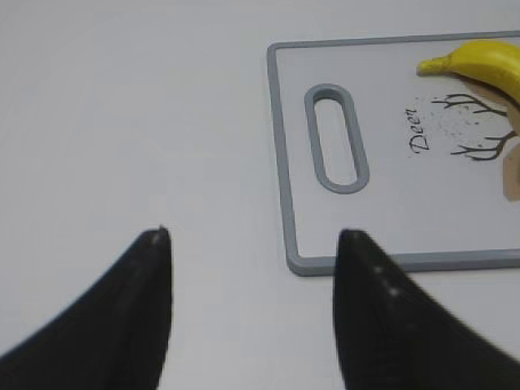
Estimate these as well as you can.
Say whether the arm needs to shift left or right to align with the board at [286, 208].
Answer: right
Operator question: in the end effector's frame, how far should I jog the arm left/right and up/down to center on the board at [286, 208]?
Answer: right by 2.8 cm and down by 12.6 cm
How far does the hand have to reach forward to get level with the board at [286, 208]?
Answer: 25.5 cm
